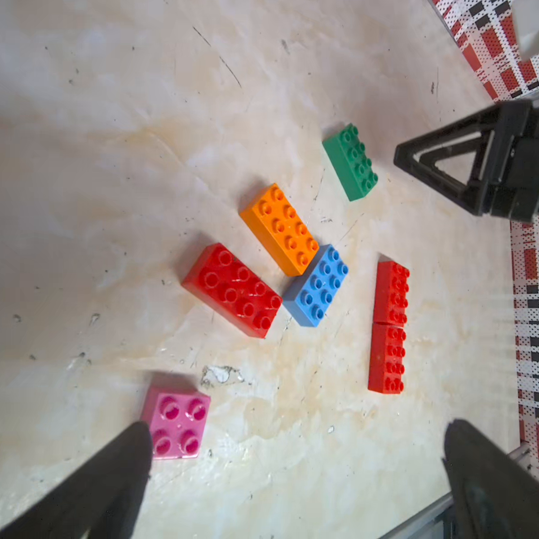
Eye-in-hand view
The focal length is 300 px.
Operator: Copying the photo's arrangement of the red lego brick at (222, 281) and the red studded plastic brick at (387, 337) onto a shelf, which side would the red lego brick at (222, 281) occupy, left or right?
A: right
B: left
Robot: B: left
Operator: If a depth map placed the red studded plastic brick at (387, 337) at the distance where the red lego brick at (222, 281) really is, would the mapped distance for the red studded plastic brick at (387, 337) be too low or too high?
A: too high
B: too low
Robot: B: too low
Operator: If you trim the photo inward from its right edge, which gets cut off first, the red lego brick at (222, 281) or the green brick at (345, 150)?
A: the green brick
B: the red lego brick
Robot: A: the green brick
